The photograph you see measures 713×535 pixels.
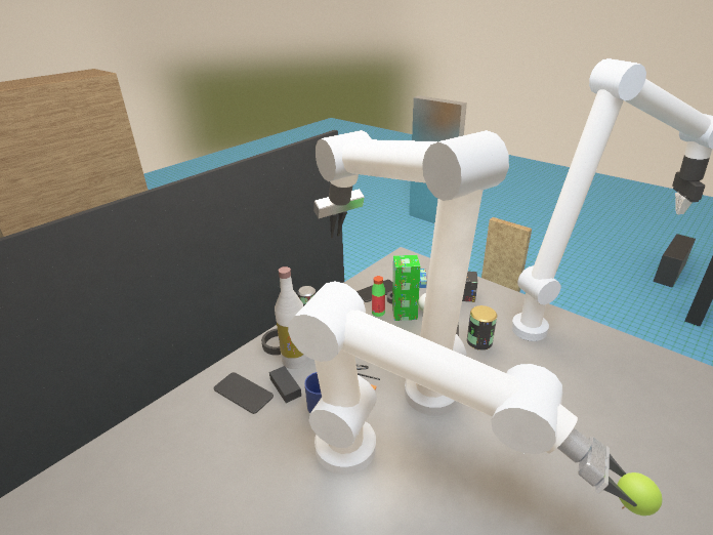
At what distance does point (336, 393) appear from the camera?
0.94 metres

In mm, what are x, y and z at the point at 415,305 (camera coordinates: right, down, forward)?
(181, 120, 1453)

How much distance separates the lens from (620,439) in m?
1.09

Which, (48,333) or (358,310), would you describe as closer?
(358,310)

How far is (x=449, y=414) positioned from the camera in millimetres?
1161

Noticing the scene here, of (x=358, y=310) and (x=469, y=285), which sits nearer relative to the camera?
(x=358, y=310)

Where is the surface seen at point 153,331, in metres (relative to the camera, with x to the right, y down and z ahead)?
(-0.664, 0.211, 1.535)

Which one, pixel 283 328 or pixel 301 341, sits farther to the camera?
pixel 283 328

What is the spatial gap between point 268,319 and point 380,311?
626 mm

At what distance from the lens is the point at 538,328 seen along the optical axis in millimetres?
1378

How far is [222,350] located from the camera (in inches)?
70.71

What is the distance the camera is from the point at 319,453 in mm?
1036

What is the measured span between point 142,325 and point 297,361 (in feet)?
1.84

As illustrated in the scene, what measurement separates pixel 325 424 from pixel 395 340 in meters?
0.27

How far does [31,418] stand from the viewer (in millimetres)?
1327

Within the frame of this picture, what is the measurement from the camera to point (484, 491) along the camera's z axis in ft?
3.24

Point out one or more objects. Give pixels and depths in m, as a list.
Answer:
- phone (244,393): 1.225 m
- box (406,287): 1.416 m
- can (481,327): 1.309 m
- block (285,384): 1.219 m

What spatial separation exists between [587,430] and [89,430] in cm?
143.8
